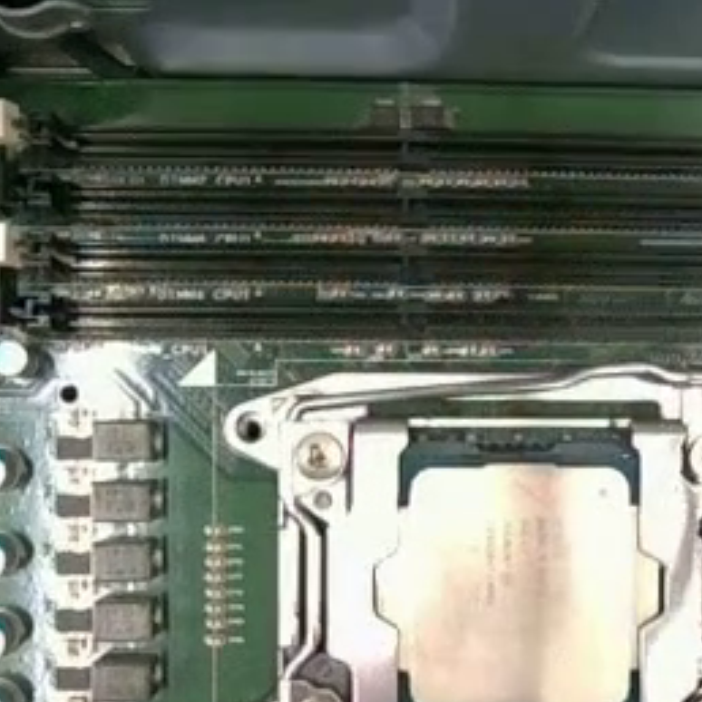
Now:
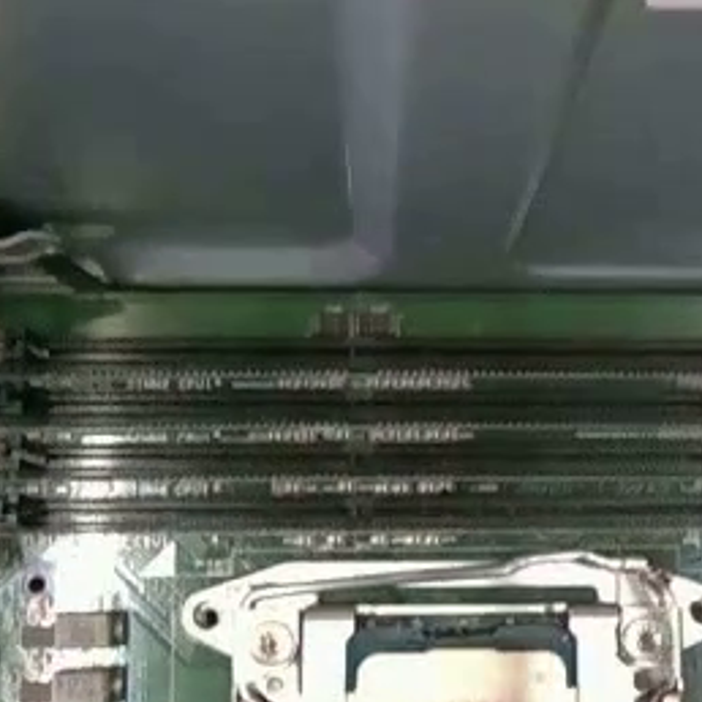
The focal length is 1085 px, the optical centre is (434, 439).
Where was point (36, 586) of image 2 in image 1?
[69, 395]
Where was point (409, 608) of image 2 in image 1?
[463, 421]
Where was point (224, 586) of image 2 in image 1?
[268, 397]
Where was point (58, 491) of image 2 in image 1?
[90, 294]
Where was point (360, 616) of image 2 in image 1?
[413, 429]
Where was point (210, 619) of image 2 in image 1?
[254, 431]
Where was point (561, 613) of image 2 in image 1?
[624, 429]
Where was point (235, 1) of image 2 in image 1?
out of view
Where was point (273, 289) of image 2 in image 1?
[318, 78]
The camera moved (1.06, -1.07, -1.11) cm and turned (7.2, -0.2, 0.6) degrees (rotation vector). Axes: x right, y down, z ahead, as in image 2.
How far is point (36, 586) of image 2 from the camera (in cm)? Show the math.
Match in image 1: (69, 395)
Lens distortion: small
With the camera's turn undone = (69, 395) rotated by (-7.2, 0.2, -0.6) degrees = (72, 535)
Disparity in y = 535 - 586 = -51 px
Pixels from centre = 535 - 439 = 96 px
Depth = (focal length * move down - pixels from centre * move ahead) / disparity = (1085 * (-1.07) - 96 * (-1.11)) / (-51) = (-1160.95 - (-106.56)) / (-51) = -1054.39 / (-51) = 20.7 cm
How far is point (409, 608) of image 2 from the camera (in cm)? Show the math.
Match in image 1: (463, 421)
Lens distortion: small
With the camera's turn undone = (463, 421) rotated by (-7.2, 0.2, -0.6) degrees = (468, 557)
Disparity in x = 468 - 409 = 59 px
Pixels from centre = 468 - 434 = 34 px
Depth = (focal length * move right - pixels from centre * move ahead) / disparity = (1085 * 1.06 - 34 * (-1.11)) / 59 = (1150.1 - (-37.74)) / 59 = 1187.84 / 59 = 20.1 cm
